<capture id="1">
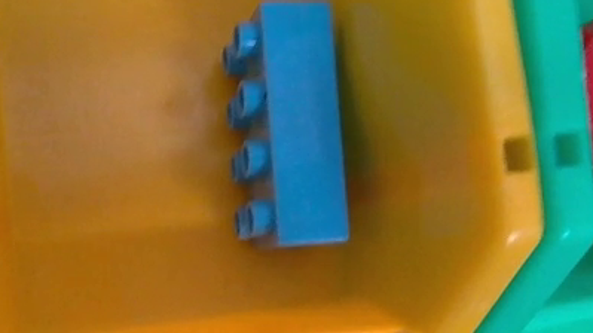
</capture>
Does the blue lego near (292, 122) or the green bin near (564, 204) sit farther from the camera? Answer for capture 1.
the blue lego

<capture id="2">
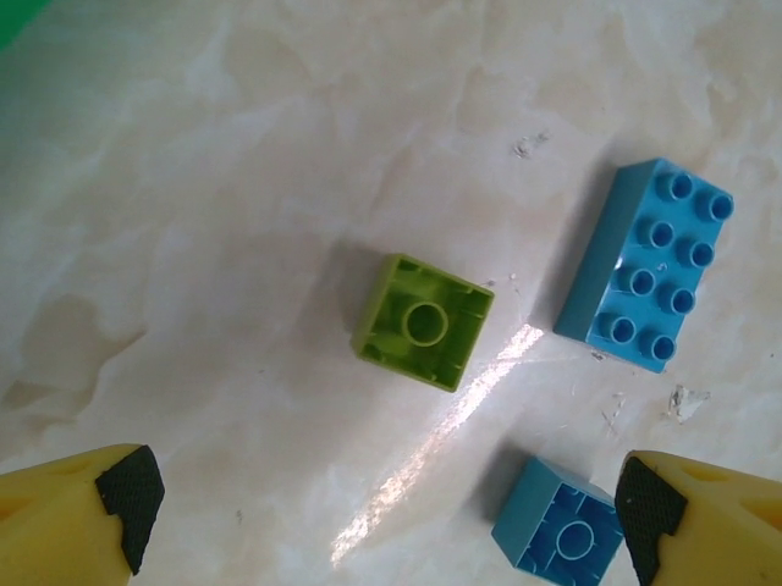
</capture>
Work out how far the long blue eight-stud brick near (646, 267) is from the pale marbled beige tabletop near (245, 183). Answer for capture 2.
0.130 m

